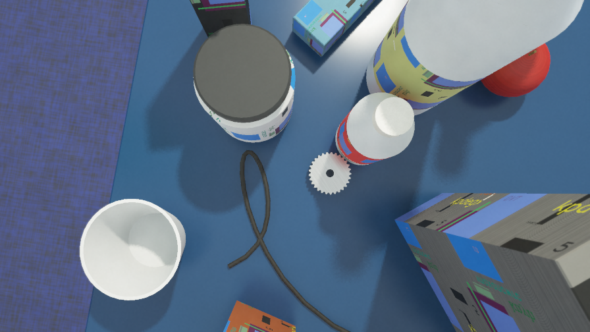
### Next, the distance between the gear located at (336, 170) and the cup located at (132, 249). In centimetres, please.
23.3 cm.

### Next, the distance between the spot at (407, 201) and the jar located at (245, 82). In centimetres, please.
23.4 cm.

### Next, the distance between the spot at (452, 318) and the spot at (276, 49). In centimetres, please.
32.7 cm.

### Next, the distance between the spot at (380, 148) and the spot at (26, 141). In centimetres, please.
103.1 cm.

